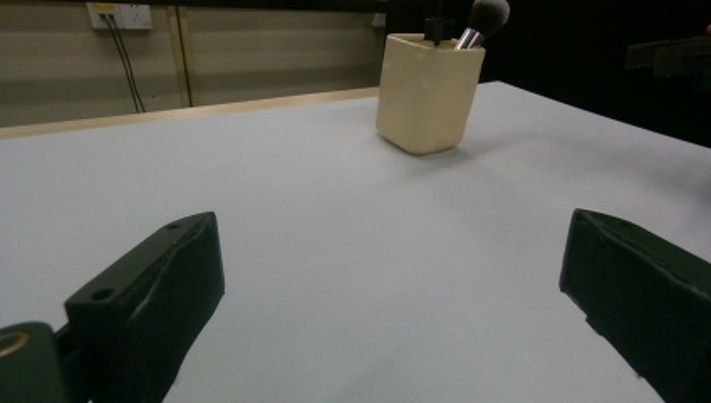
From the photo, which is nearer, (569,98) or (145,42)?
(569,98)

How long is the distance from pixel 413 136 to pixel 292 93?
56.65 inches

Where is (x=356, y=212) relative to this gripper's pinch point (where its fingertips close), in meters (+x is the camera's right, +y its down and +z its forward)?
(-0.009, 0.002, 0.179)

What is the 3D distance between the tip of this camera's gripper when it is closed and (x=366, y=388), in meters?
0.100

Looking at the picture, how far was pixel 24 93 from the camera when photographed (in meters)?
1.101

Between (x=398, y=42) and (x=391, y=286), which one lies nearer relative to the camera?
(x=391, y=286)

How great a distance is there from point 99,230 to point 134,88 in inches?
49.91

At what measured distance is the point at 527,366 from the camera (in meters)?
0.187

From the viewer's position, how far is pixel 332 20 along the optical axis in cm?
164.0

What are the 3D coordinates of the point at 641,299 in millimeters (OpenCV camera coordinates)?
(56, 19, 70)

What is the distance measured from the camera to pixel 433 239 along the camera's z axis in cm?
27.2

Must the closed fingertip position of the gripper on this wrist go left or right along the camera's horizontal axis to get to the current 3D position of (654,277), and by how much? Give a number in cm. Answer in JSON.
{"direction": "right", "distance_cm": 4.5}

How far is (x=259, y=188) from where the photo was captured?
30.5 centimetres

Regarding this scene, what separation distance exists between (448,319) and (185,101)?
1.469 m

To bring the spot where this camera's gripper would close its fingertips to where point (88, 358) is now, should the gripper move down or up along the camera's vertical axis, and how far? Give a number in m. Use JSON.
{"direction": "down", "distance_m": 0.018}

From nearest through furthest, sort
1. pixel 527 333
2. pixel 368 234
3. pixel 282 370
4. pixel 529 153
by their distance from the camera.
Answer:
1. pixel 282 370
2. pixel 527 333
3. pixel 368 234
4. pixel 529 153

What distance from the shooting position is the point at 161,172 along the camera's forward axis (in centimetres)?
31.1

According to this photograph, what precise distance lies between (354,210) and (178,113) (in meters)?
0.315

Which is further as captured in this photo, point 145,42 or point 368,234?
point 145,42

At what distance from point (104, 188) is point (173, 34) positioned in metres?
1.231

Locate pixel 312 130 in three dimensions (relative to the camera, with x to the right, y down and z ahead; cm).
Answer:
(-4.9, -8.2, 42.1)

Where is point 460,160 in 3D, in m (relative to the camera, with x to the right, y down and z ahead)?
(0.114, -0.044, 0.392)

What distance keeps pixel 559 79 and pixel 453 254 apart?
1.031 metres

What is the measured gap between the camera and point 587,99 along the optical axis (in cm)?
99.6

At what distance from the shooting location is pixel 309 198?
11.81 inches

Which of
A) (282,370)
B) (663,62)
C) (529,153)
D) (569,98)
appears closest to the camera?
(282,370)

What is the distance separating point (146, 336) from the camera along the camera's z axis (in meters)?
0.061
